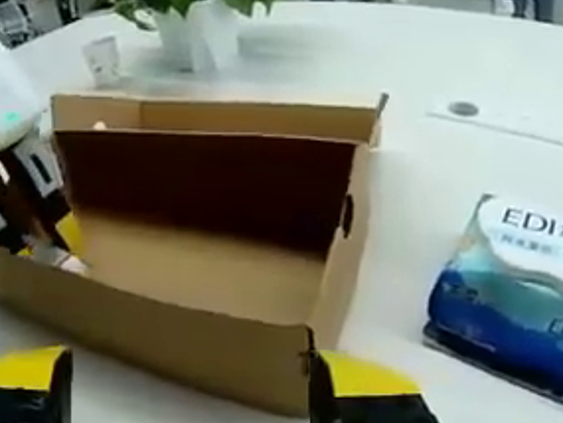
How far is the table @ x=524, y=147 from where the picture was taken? 41.1 cm
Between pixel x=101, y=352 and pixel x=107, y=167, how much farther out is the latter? 10.7 cm
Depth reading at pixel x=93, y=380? 24.4 cm
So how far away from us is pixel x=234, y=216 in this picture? 35.2 cm
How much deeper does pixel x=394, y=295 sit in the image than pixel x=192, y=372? 6.0 cm
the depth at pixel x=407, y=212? 35.4 cm
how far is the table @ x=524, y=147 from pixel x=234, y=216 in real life 32.9 cm
